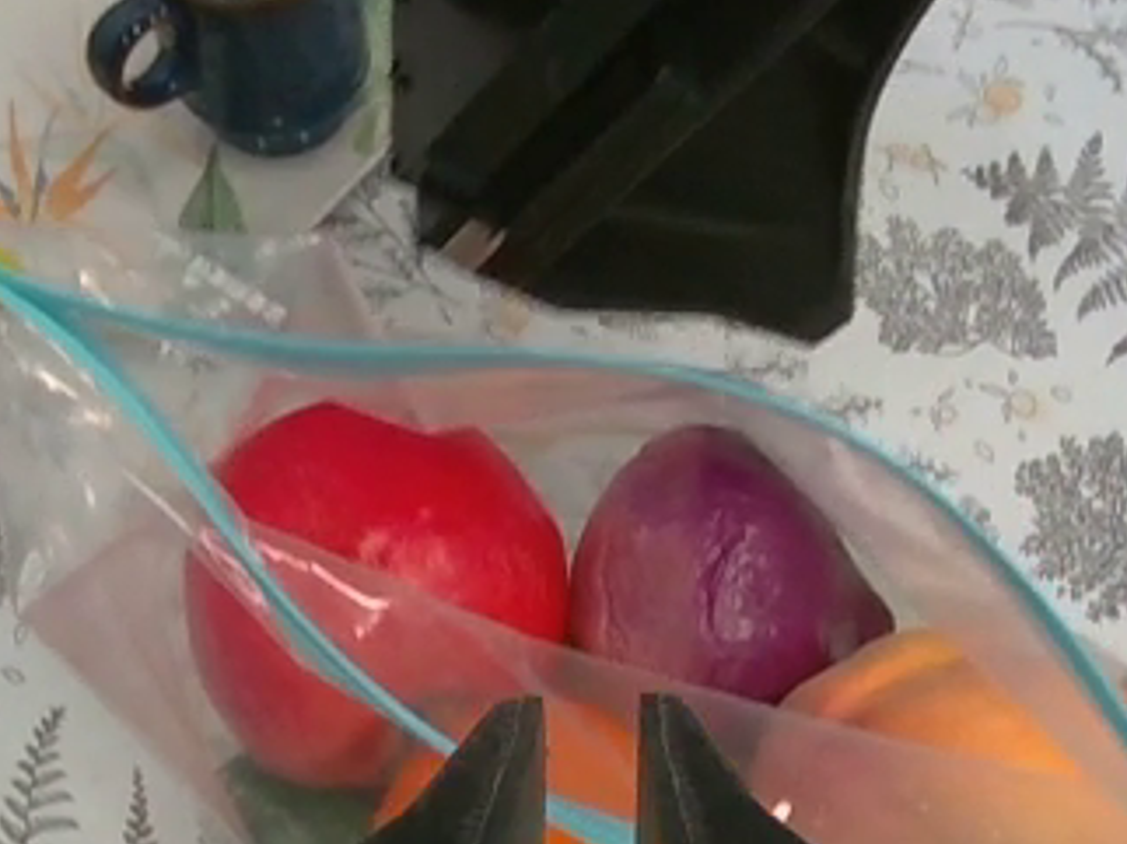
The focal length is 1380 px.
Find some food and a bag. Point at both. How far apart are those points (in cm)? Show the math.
Food: pixel (719, 579), depth ~ 25.8 cm
Bag: pixel (1044, 807), depth ~ 22.9 cm
Gap in the image plane ~ 6.4 cm
Depth gap = 25.8 - 22.9 = 2.9 cm
Distance = sqrt(gap in the image plane**2 + depth gap**2) = sqrt(6.4**2 + 2.9**2) = 7.0 cm
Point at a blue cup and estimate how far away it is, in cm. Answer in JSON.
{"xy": [243, 1], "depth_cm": 37.0}
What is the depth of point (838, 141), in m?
0.20
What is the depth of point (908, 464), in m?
0.43
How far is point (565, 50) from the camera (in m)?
0.17
